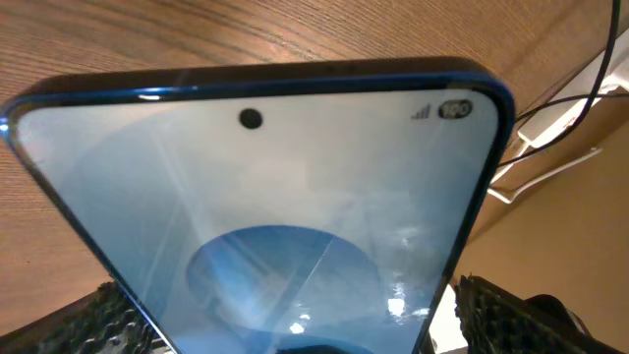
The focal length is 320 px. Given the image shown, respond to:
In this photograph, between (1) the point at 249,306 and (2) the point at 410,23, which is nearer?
(1) the point at 249,306

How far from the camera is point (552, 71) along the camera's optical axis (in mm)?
337

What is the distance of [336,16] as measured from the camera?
178 millimetres

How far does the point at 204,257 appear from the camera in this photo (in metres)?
0.066

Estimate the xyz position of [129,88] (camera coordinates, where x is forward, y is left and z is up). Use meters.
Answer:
(0.045, 0.027, 0.013)

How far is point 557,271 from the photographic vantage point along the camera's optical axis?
27.91 inches

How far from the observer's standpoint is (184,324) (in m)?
0.082

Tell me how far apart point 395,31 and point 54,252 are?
271 millimetres

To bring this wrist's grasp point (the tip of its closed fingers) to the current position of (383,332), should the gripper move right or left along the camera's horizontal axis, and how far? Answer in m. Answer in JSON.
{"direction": "right", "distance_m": 0.020}

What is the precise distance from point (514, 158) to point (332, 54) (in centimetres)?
38.3

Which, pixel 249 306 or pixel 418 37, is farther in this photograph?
pixel 418 37

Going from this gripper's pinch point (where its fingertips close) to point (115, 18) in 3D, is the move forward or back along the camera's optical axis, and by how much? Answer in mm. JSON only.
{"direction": "forward", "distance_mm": 38}

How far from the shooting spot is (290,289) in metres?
0.074

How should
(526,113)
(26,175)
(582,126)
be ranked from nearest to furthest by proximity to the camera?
(26,175) < (526,113) < (582,126)

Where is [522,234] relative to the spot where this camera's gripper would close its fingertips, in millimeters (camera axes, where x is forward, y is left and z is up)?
(667, -500, -103)

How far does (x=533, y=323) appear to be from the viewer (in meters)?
0.067

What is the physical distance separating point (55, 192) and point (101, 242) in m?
0.013

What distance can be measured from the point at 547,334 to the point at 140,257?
0.084m

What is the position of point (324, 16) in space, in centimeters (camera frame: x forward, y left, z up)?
(17.5, -0.5, 8.9)

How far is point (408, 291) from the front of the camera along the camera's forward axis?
0.076m

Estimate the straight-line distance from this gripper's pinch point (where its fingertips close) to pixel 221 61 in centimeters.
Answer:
12.9

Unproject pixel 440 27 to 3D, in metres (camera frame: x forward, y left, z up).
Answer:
(0.218, -0.087, 0.104)

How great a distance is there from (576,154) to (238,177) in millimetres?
811

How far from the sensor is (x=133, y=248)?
64mm

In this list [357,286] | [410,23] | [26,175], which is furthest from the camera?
[410,23]

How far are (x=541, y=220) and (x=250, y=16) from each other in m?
0.826

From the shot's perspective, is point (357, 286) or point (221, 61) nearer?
point (357, 286)
